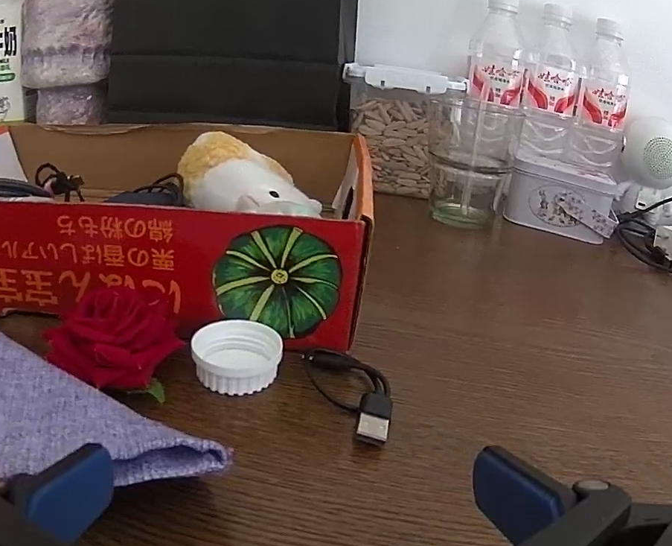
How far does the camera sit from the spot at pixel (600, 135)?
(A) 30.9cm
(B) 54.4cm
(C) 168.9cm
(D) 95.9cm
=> (B) 54.4cm
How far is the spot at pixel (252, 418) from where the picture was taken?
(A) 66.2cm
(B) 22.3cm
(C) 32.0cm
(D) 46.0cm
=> (B) 22.3cm
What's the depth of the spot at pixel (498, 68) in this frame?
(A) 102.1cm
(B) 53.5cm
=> (B) 53.5cm
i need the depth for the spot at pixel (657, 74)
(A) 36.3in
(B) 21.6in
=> (B) 21.6in
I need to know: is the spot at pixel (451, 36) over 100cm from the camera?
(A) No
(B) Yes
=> (A) No
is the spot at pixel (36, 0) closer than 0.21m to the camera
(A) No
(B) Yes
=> (A) No
